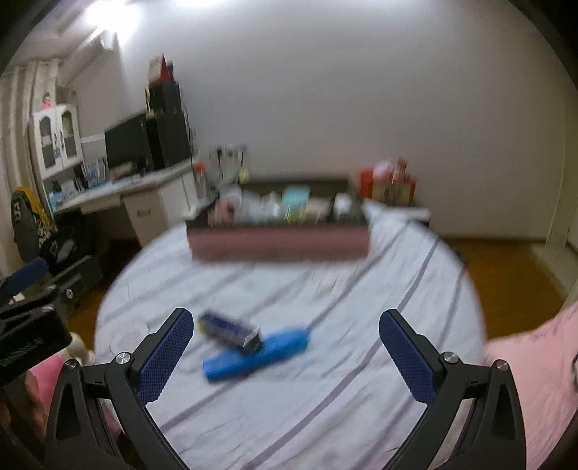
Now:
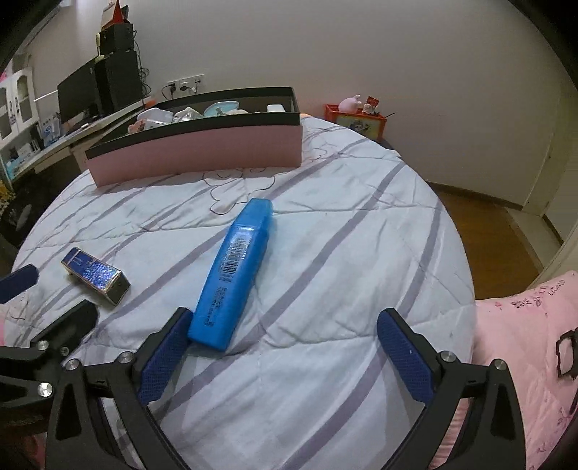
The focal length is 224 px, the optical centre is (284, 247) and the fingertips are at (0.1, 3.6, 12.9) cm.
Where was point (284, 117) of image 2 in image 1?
[358, 226]
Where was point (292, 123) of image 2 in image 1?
[363, 229]
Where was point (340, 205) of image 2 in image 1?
[398, 286]
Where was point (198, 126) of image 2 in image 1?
[294, 226]
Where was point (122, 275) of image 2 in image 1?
[259, 332]
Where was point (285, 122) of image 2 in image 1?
[359, 228]
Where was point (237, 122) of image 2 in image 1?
[324, 226]
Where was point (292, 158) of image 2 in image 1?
[363, 252]
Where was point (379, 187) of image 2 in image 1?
[420, 270]
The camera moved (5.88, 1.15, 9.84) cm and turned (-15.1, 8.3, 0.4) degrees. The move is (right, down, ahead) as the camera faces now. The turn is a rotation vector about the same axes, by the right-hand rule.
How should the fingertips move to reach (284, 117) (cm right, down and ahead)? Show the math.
Match in image 1: (358, 226)
Lens distortion: too large to triangulate
Depth by eye ≈ 18.0 cm
Right of the camera ≈ 0.0 cm
Down from the camera ≈ -11.9 cm
Offset = (right, down, depth) − fingertips = (0.0, -11.9, 18.0) − (0.1, 3.6, 12.9) = (-0.1, -15.5, 5.1) cm
Between the fingers? no
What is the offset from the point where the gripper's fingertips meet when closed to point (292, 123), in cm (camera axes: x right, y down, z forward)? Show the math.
Match in image 1: (363, 229)
Lens distortion: too large to triangulate
Depth by eye ≈ 18.4 cm
Right of the camera ≈ 0.8 cm
Down from the camera ≈ -11.6 cm
Offset = (right, down, depth) − fingertips = (0.8, -11.6, 18.4) − (0.1, 3.6, 12.9) = (0.7, -15.2, 5.5) cm
Between the fingers? no
